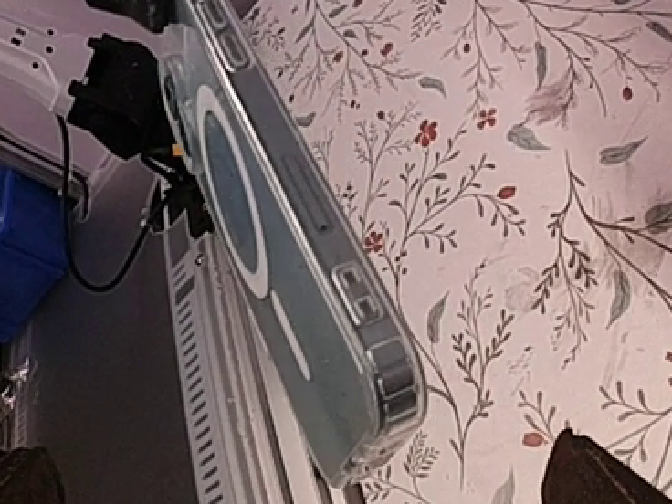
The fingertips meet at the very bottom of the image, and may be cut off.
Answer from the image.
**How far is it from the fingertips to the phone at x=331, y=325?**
About 2.8 centimeters.

